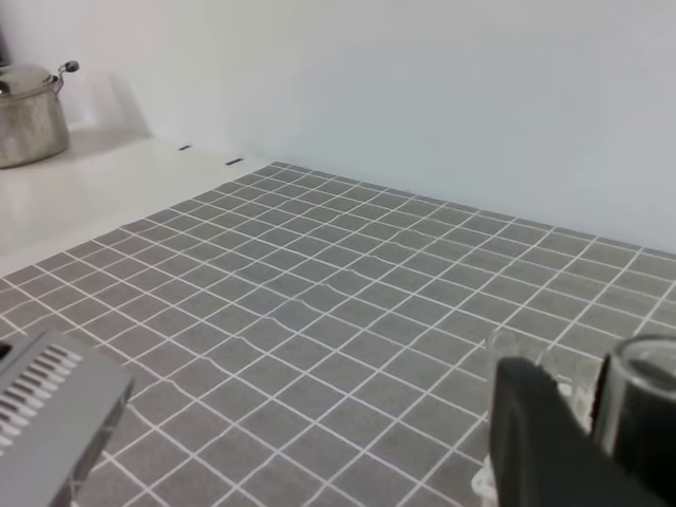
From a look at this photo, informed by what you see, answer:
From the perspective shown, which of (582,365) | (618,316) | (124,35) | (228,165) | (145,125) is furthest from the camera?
(145,125)

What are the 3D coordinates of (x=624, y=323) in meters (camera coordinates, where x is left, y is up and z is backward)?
(-0.252, -0.044, -0.548)

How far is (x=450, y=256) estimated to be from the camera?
679mm

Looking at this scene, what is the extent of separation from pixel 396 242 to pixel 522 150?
0.171m

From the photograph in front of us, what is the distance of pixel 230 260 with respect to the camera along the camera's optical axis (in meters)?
0.712

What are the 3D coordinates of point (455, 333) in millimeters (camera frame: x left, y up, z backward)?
(-111, -53, -554)

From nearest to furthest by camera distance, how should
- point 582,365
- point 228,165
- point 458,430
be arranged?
point 458,430 < point 582,365 < point 228,165

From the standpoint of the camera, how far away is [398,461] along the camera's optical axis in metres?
0.430

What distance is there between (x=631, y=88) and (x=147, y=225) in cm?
56.5

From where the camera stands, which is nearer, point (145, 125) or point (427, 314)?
point (427, 314)

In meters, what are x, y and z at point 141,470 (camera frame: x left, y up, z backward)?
(0.126, -0.135, -0.440)

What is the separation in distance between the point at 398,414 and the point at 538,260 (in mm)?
272

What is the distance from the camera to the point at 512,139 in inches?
28.11

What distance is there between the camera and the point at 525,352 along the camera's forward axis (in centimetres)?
52.3

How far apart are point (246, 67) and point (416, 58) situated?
303 mm

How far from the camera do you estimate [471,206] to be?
0.787 metres

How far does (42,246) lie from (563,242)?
0.602 metres

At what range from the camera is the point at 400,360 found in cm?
52.6

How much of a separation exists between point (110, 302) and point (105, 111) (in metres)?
0.746

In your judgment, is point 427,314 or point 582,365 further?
point 427,314

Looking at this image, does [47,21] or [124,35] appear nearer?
[124,35]

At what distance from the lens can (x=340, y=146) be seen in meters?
0.892

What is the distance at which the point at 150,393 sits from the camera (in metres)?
0.513
